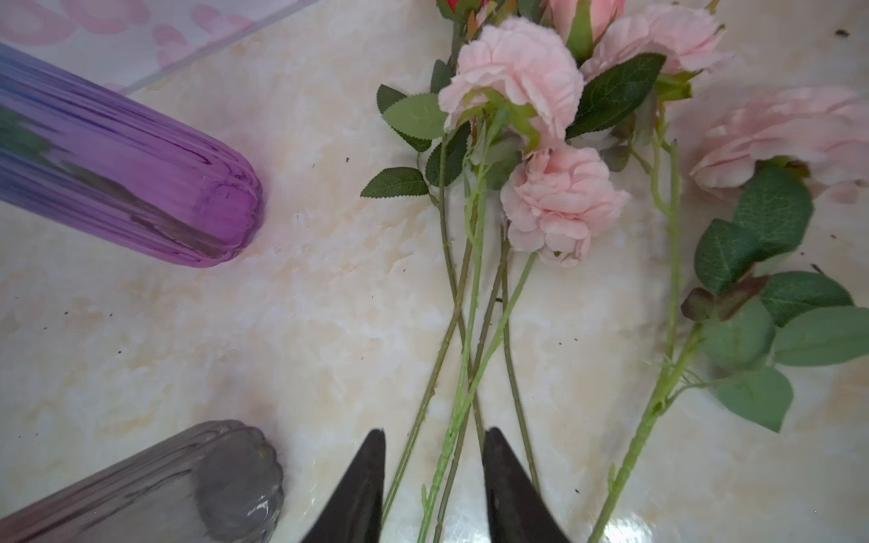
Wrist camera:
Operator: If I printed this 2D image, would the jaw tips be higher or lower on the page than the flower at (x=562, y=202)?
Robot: lower
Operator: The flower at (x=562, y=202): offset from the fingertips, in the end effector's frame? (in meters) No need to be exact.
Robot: 0.07 to the right / 0.04 up / 0.10 forward
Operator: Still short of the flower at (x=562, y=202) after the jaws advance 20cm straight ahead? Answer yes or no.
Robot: no
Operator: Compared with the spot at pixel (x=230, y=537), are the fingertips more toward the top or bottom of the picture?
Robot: top
